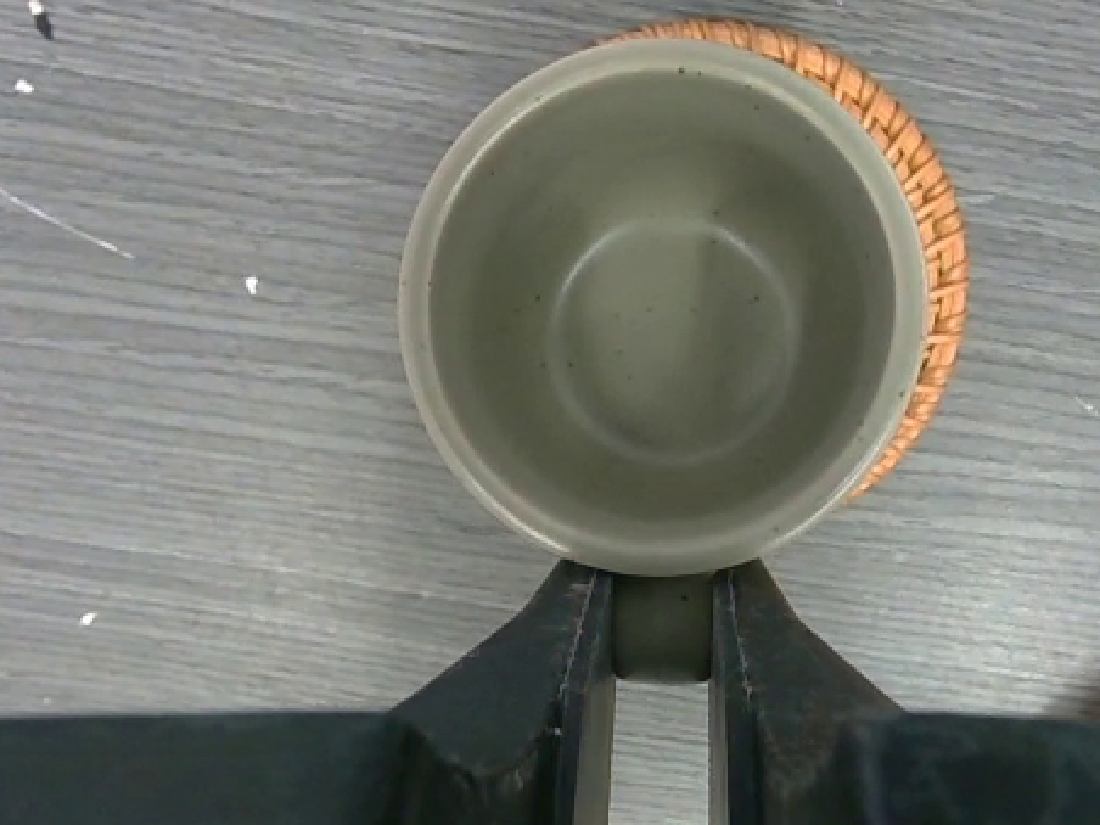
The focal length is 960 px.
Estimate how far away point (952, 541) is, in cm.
18.8
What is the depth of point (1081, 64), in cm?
18.2
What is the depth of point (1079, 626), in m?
0.19
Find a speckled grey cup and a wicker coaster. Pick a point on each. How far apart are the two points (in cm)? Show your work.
Speckled grey cup: at (663, 278), depth ≈ 13.7 cm
Wicker coaster: at (945, 222), depth ≈ 17.6 cm
Offset in the image plane ≈ 5.5 cm
Depth offset = 17.6 - 13.7 = 3.9 cm
Total distance = sqrt(offset in the image plane^2 + depth offset^2) = sqrt(5.5^2 + 3.9^2) = 6.7 cm
